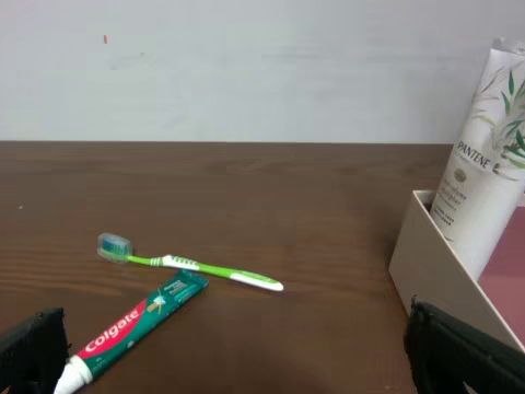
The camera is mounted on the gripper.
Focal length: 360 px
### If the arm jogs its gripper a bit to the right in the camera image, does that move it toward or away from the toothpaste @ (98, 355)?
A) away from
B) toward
A)

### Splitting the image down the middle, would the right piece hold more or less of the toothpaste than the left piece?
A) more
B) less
B)

